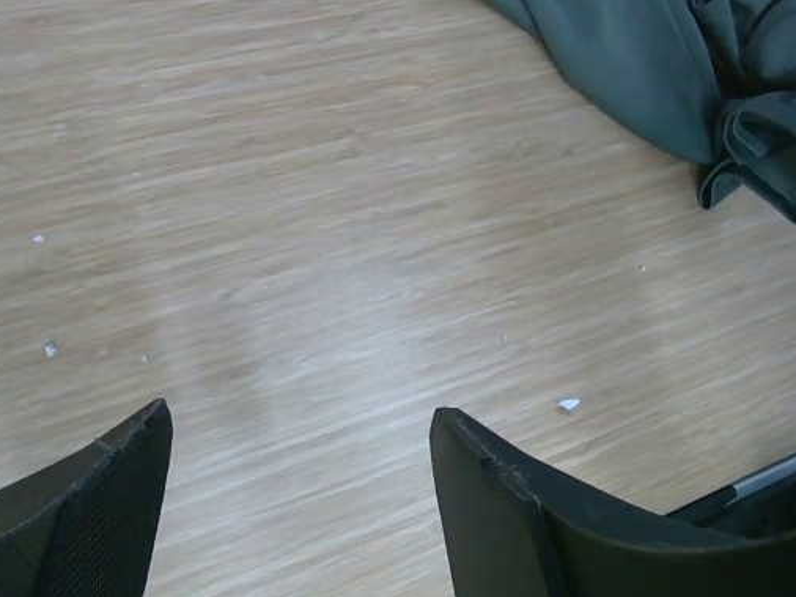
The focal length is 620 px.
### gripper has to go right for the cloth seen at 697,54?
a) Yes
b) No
a

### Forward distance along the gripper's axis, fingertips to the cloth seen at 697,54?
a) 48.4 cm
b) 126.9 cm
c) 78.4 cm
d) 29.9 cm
d

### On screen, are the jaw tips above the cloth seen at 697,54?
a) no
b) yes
a

